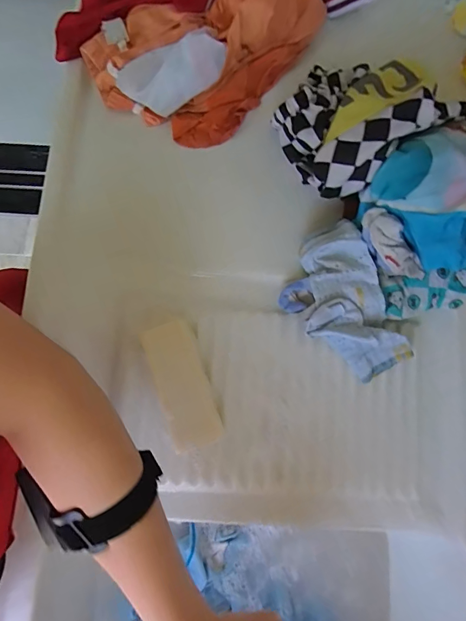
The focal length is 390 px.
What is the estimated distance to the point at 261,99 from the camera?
0.48 metres

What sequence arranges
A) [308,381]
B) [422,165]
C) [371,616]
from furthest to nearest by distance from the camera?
[371,616] → [308,381] → [422,165]

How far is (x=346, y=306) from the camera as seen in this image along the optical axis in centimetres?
38.4

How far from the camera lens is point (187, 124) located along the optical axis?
46.1cm

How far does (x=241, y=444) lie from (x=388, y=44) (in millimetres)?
549

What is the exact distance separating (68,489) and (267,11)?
1.621ft

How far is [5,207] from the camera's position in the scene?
161.1 cm

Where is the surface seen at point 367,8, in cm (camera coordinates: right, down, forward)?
(17.7, -39.8, 51.1)

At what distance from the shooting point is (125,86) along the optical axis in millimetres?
434

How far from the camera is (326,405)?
417mm

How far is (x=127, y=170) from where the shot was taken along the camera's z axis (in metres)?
0.46

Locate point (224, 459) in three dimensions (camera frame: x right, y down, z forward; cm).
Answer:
(-0.9, 15.4, 39.8)

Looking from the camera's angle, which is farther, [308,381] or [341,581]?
[341,581]

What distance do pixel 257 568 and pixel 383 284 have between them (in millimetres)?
401

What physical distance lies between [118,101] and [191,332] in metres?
0.29

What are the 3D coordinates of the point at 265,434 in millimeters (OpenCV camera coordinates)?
(34, 129, 402)

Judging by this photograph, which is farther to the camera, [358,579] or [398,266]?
[358,579]

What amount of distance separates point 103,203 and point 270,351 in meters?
0.26

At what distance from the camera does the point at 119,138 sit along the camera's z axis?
18.45 inches

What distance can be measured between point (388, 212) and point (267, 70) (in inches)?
9.78

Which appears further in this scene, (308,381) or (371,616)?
(371,616)

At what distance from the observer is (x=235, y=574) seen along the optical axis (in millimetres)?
505

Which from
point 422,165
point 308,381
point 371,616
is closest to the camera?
point 422,165
